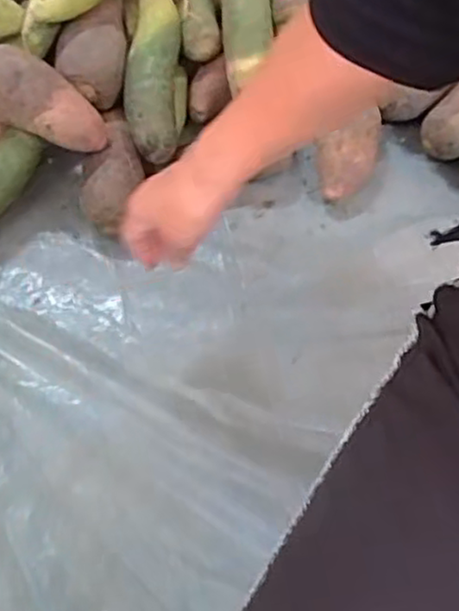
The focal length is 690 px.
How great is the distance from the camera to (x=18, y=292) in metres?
0.71

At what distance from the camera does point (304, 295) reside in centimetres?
72.8

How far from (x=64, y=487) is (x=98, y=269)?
231 mm

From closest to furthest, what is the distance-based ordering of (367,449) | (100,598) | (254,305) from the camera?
(367,449) → (100,598) → (254,305)

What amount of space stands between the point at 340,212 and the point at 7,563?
1.634 ft

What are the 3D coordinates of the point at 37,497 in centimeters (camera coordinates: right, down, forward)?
(-17.0, 16.9, 60.6)

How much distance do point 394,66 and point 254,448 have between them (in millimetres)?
386

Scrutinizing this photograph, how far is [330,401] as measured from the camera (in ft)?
2.19

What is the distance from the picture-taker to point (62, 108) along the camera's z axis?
664 mm

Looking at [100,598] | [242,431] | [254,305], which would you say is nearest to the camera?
[100,598]

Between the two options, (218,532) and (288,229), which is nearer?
(218,532)

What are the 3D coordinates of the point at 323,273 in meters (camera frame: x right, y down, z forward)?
(0.100, -0.035, 0.745)

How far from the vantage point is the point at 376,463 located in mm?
350

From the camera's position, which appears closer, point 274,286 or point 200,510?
point 200,510

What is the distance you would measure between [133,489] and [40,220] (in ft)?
1.06

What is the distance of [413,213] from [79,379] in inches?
16.47

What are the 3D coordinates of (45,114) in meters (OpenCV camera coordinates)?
(-0.184, -0.191, 0.670)

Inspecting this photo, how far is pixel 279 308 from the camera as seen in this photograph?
28.23 inches

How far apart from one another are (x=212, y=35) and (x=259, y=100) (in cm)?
37.8

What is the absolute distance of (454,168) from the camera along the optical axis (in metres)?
0.82

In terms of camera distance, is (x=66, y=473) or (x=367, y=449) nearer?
(x=367, y=449)

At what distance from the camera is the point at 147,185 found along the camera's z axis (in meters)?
0.53

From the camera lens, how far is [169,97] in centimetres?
74.6
